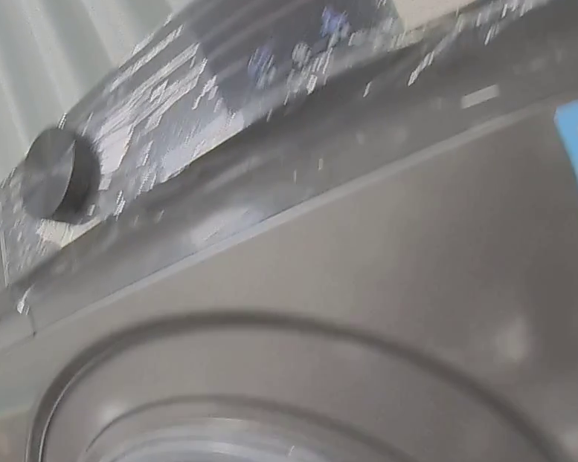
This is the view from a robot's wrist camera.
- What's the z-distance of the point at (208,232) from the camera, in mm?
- 183 mm.
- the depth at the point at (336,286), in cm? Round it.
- 17 cm, roughly.
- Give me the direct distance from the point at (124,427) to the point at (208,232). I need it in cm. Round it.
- Just about 15 cm.
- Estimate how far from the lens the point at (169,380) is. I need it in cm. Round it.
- Approximately 21 cm.
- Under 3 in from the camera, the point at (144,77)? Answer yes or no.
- no
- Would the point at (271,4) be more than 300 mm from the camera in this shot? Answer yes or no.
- no
